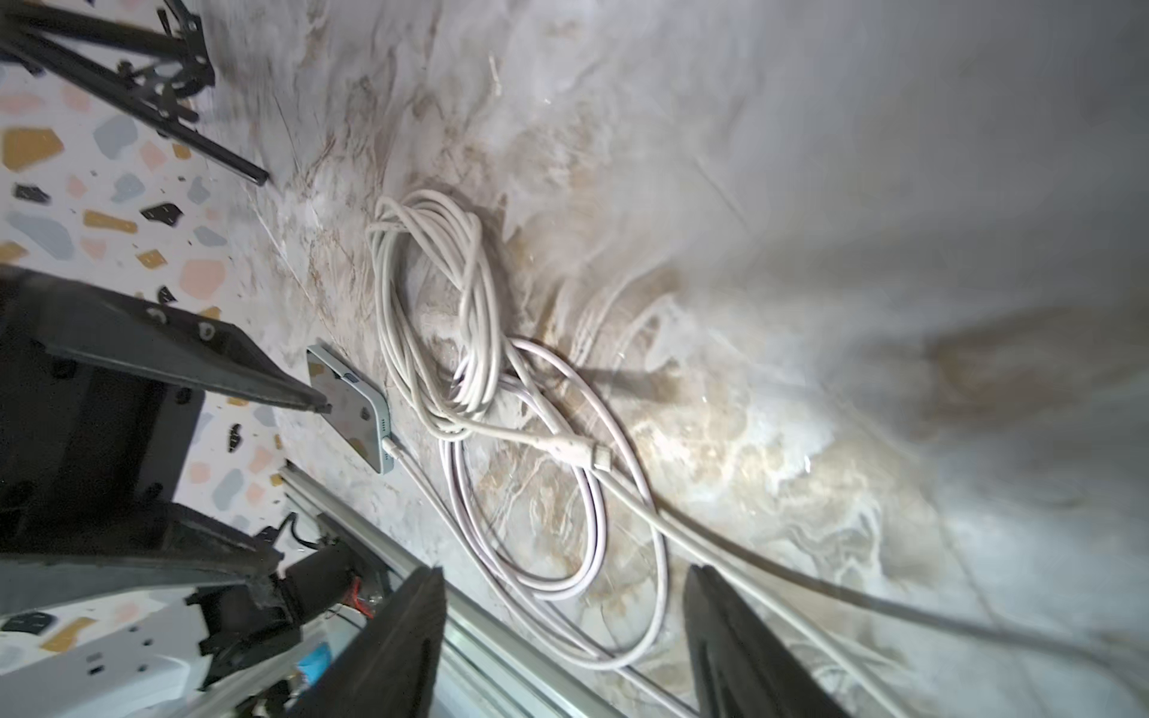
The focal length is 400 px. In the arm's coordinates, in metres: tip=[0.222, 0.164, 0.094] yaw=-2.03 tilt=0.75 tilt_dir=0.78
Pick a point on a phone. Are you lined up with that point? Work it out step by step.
Phone: at (356, 417)
Where the gripper would land if lowered vertically: (706, 462)
Gap right in the picture ~ -0.309 m
Gap up in the picture ~ -0.063 m, after correcting for the viewing angle (in raw pixels, the point is above the landing spot)
Picture right, in the arm's axes = (cos(yaw), sin(yaw)) = (cos(-2.03), sin(-2.03)) = (-0.443, -0.896)
Picture up, in the arm's axes = (-sin(yaw), cos(yaw)) = (0.896, -0.443)
Move = gap right * picture right + gap up * picture up = -0.309 * (-0.443, -0.896) + (-0.063) * (0.896, -0.443) = (0.080, 0.305) m
Target = tip + move = (0.222, 0.164) + (0.080, 0.305) = (0.302, 0.469) m
Length of the move = sqrt(0.080**2 + 0.305**2) = 0.315 m
Lined up (within 0.02 m)? 0.315 >= 0.02, so no
